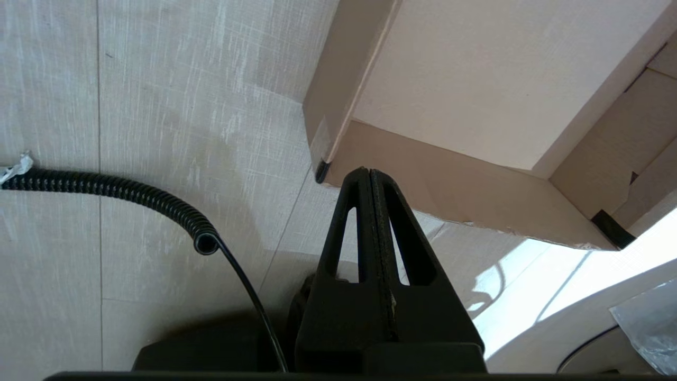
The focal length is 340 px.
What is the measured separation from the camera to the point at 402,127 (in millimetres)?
358

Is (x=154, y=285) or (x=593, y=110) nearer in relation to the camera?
(x=593, y=110)

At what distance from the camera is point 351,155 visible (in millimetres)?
284

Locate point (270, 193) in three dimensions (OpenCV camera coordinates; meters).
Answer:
(-0.077, 0.000, 0.389)

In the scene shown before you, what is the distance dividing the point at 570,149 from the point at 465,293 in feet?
0.885

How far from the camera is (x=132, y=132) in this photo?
32.1 centimetres

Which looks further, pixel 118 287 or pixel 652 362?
pixel 652 362

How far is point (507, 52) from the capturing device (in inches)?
12.61

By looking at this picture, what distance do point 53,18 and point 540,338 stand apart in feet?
2.816

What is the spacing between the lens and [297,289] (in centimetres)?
49.9

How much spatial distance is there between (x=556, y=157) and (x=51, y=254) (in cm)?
60.2

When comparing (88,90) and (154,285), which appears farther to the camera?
(154,285)

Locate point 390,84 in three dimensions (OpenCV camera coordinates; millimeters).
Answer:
(49, -105, 327)

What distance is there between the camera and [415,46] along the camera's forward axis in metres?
0.307

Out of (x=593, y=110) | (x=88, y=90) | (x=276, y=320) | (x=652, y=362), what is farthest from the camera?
(x=652, y=362)

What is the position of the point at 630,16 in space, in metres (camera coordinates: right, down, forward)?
(0.266, -0.162, 0.310)

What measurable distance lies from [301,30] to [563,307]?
64.7 centimetres

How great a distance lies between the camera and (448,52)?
0.314 metres

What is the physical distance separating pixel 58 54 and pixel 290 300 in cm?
39.3

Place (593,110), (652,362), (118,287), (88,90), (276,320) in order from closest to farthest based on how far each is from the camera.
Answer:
1. (88,90)
2. (593,110)
3. (118,287)
4. (276,320)
5. (652,362)

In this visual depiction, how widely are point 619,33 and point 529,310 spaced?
463 mm

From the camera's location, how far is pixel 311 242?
44.4cm

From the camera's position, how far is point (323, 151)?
0.237 meters
